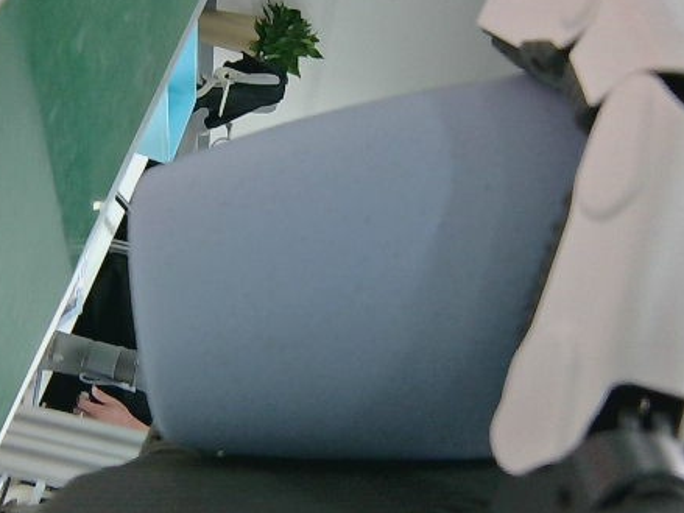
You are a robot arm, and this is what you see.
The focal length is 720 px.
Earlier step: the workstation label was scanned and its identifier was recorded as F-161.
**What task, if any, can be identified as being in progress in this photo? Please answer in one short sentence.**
The task cannot be determined from this photo alone.

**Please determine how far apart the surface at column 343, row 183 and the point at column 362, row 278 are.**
1.3 cm.

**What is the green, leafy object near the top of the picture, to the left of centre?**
A plant

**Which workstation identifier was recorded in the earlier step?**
F-161

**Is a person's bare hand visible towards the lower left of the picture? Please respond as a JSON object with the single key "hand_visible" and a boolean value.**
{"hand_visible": true}

